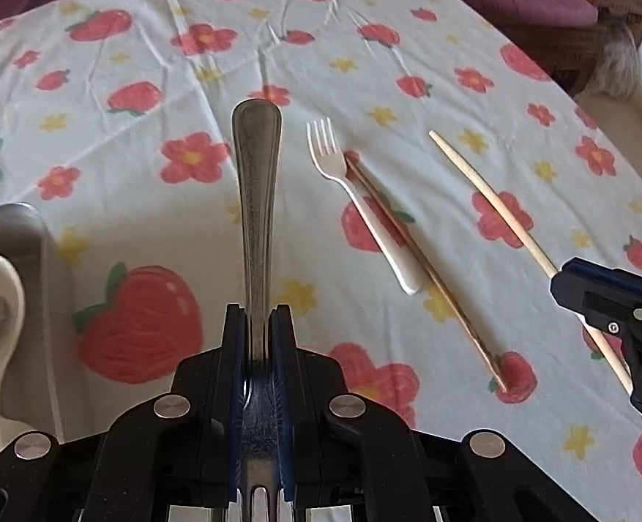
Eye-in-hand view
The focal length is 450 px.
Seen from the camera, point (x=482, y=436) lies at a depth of 7.5 cm.
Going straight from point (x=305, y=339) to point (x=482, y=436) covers 19.2 cm.
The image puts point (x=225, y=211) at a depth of 30.3 cm.
